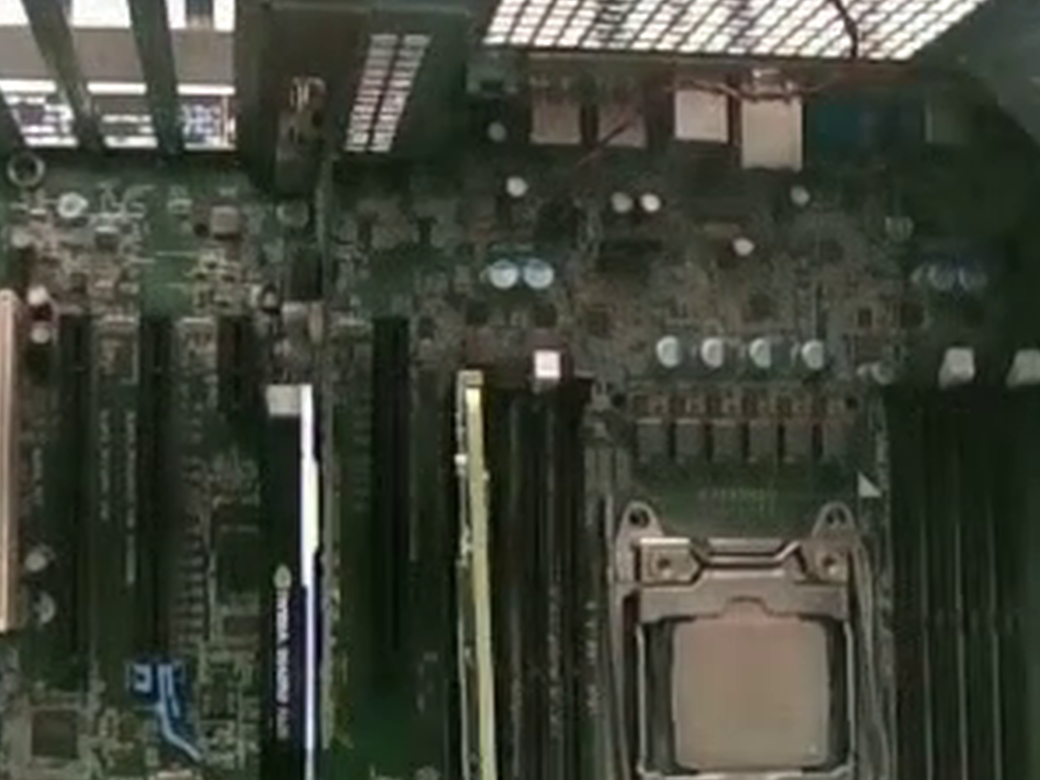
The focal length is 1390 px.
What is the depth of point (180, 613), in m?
0.362
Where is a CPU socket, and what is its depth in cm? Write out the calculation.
Position in the image: (747, 722)
Opposite edges: (618, 694), (873, 694)
Span in the image = 873 − 618 = 255 px
Physical span ≈ 7.1 cm
Depth = focal length × physical span ÷ span in the image = 1390 × 7.1 ÷ 255 = 38.7 cm
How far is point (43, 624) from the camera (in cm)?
35.8
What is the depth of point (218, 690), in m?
0.362
